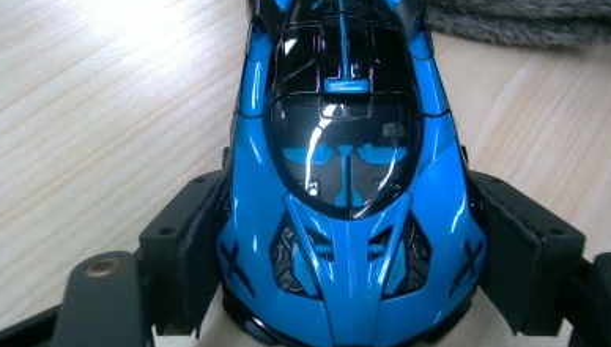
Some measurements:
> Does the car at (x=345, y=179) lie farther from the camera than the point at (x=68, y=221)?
Nope.
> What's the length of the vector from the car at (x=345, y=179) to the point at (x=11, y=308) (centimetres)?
Just about 10.2 cm.
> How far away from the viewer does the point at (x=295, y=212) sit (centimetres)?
Maybe 7.5 cm.
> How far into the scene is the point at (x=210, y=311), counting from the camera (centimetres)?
It's roughly 8.8 cm from the lens.
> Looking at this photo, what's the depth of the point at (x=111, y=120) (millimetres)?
Estimated at 129 mm.
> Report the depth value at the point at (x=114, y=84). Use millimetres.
137 mm.
